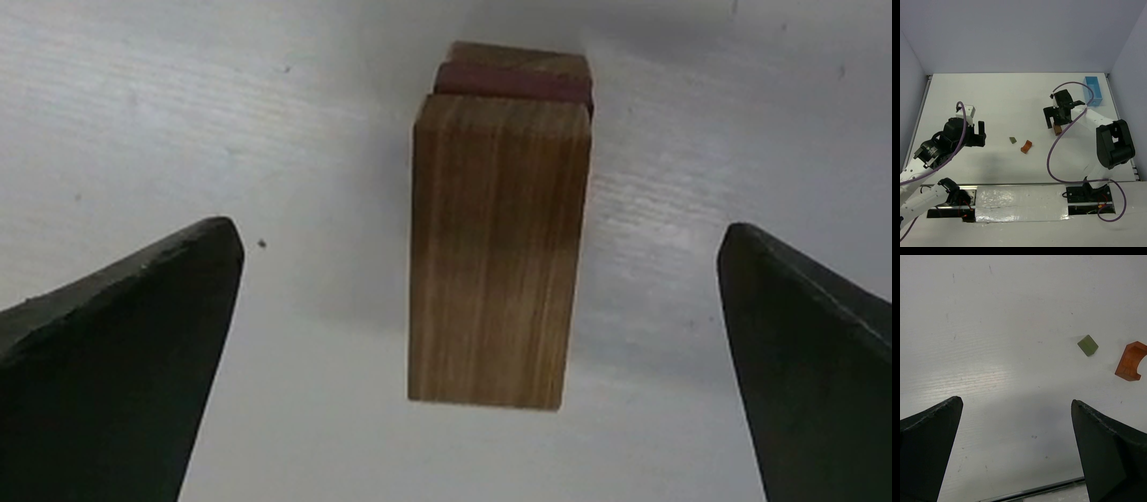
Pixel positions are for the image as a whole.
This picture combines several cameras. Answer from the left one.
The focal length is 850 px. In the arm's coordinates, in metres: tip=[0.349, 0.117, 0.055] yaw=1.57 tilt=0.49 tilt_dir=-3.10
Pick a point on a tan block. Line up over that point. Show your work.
Tan block: at (490, 280)
Where the gripper would land: (475, 241)
Gap right in the picture ~ 0.003 m
Gap up in the picture ~ -0.007 m
Picture right, in the arm's axes = (cos(yaw), sin(yaw)) = (cos(1.57), sin(1.57)) = (0.001, 1.000)
Picture up, in the arm's axes = (-sin(yaw), cos(yaw)) = (-1.000, 0.001)
Move = gap right * picture right + gap up * picture up = 0.003 * (0.001, 1.000) + (-0.007) * (-1.000, 0.001) = (0.007, 0.003) m
Goal = tip + move = (0.349, 0.117) + (0.007, 0.003) = (0.356, 0.120) m
Distance to move = sqrt(0.007**2 + 0.003**2) = 0.008 m
Lined up before moving (within 0.02 m)? 0.008 < 0.02, so yes
